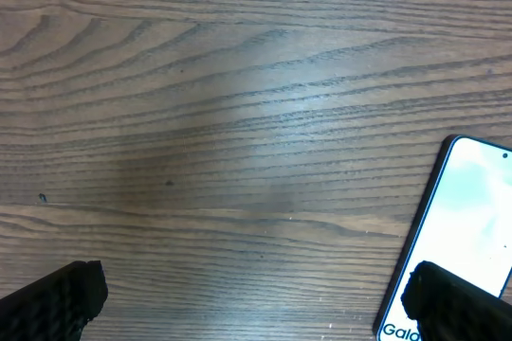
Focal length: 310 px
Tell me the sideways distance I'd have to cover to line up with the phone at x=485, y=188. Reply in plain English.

The side offset from the fingertips to the phone at x=485, y=188 works out to 16.3 cm right.

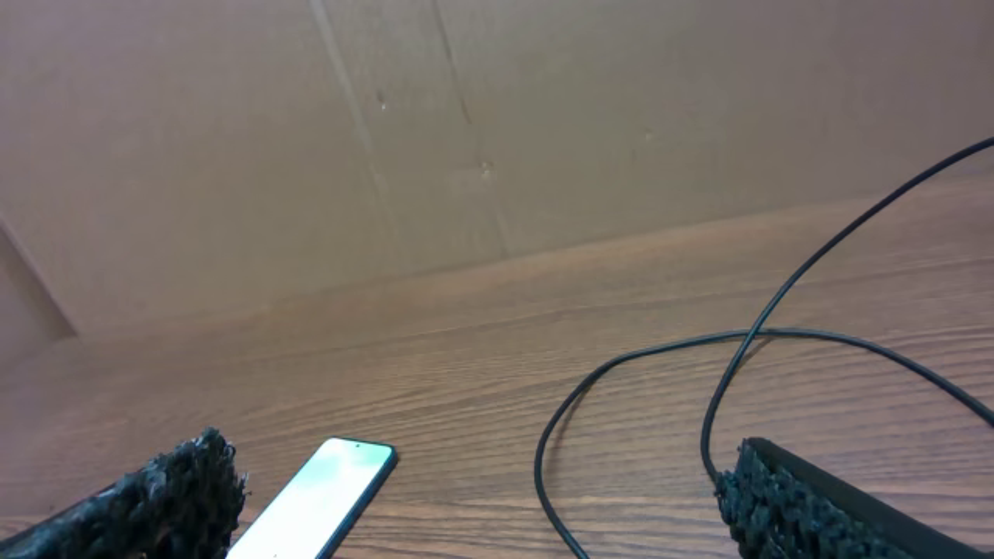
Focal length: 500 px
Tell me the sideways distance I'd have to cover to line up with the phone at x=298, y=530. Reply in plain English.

The side offset from the fingertips to the phone at x=298, y=530 works out to 13.0 cm left.

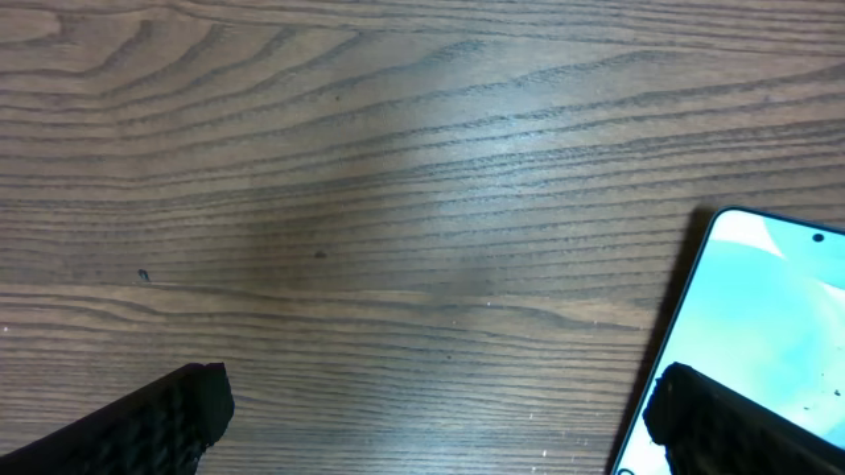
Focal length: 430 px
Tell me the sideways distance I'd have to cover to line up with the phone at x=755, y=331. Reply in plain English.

The side offset from the fingertips to the phone at x=755, y=331 works out to 16.8 cm right.

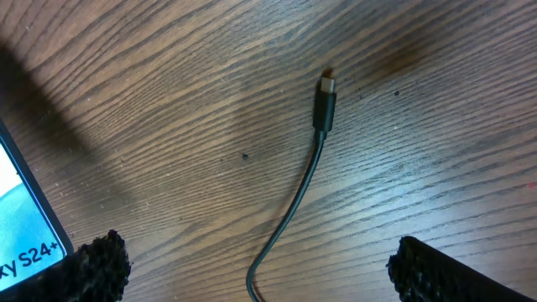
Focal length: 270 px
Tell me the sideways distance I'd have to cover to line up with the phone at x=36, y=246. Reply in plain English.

The side offset from the fingertips to the phone at x=36, y=246 works out to 14.7 cm left.

